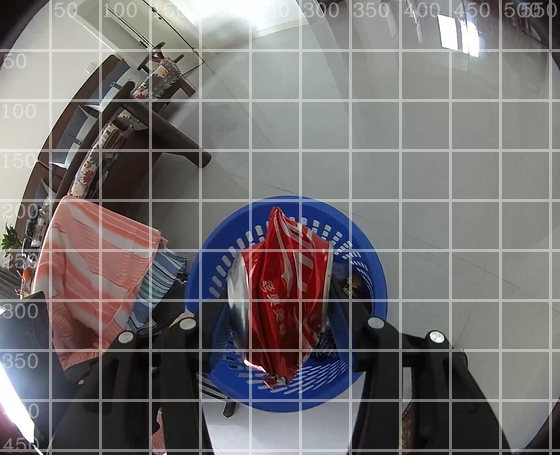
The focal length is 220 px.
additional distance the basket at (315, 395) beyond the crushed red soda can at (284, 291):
69 millimeters
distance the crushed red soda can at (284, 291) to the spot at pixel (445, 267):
432 millimeters
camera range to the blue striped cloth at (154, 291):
435 millimeters
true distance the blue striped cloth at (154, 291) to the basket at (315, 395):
424 millimeters
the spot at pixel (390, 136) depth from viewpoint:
528 millimeters
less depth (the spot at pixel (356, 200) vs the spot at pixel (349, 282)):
the spot at pixel (349, 282)
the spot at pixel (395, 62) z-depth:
641 millimeters
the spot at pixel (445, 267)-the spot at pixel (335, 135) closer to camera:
the spot at pixel (445, 267)
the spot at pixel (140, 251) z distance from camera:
393 millimeters
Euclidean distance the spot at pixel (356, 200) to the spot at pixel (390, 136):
244 millimeters
